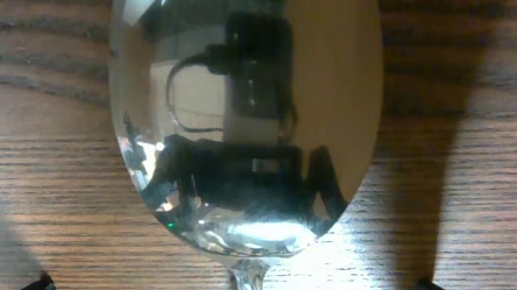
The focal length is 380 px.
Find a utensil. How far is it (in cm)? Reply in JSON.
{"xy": [247, 58], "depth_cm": 5.4}
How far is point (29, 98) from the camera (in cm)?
6.9
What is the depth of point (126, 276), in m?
0.093
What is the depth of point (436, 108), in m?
0.069
